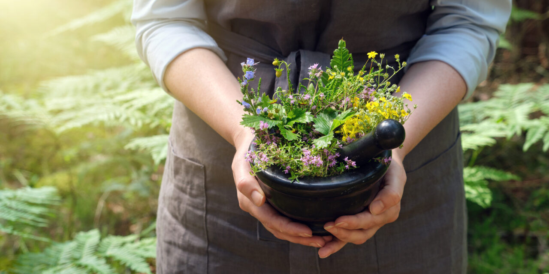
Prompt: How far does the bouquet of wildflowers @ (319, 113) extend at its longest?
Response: Tip to tip, the bouquet of wildflowers @ (319, 113) measures about 23.6 centimeters.

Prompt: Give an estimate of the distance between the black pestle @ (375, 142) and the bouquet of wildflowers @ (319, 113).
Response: Measured in 3D, the distance from the black pestle @ (375, 142) to the bouquet of wildflowers @ (319, 113) is 10.0 centimeters.

